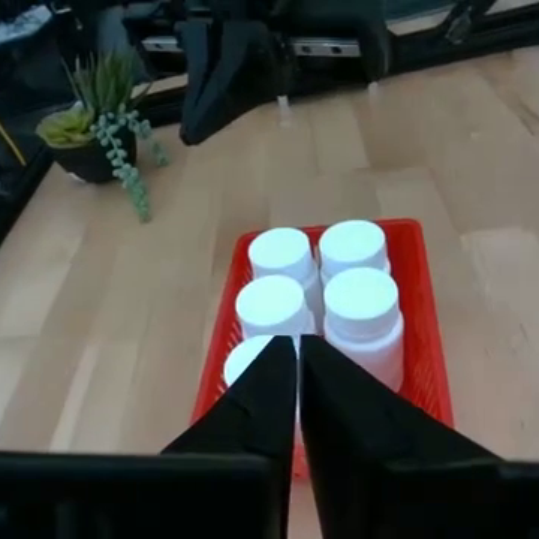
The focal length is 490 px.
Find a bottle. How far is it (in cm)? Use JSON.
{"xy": [363, 324], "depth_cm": 22.5}
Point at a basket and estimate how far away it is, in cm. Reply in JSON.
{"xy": [427, 379], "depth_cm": 23.2}
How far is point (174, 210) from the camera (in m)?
0.474
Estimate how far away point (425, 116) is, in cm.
48.8
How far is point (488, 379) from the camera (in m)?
0.271
